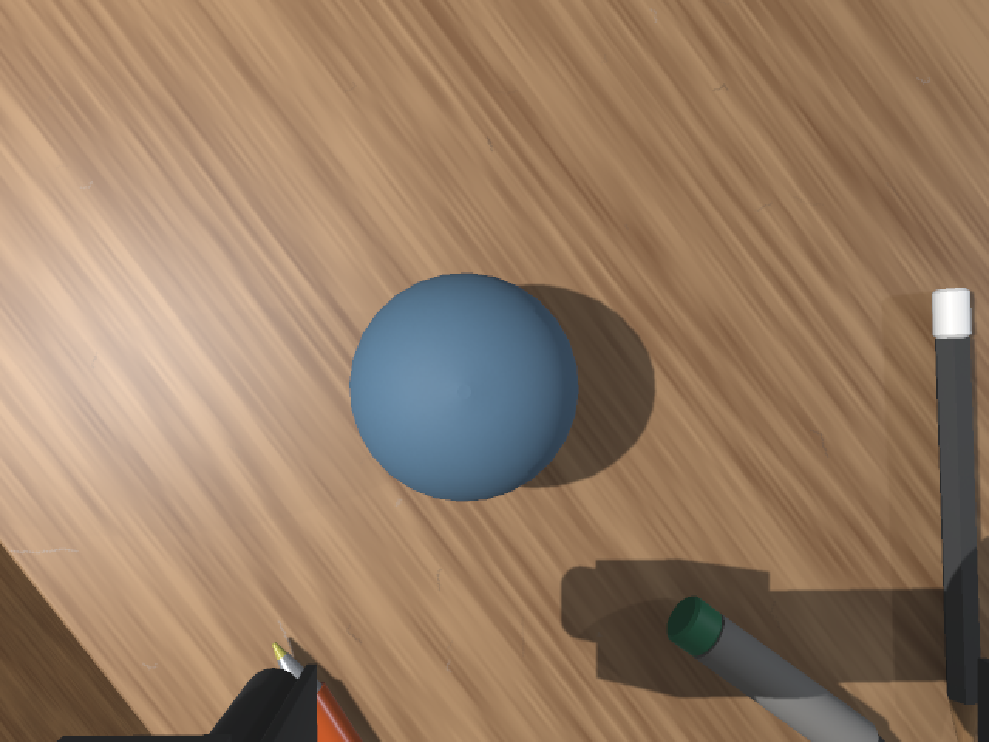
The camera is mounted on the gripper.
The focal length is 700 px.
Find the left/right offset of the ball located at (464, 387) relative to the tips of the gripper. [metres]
0.031 metres left
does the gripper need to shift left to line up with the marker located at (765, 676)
nope
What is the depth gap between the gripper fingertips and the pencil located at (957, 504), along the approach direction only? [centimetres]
8.6 centimetres
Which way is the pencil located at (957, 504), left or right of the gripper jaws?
right
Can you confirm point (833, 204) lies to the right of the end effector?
yep
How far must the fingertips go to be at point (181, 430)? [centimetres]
15.0 centimetres
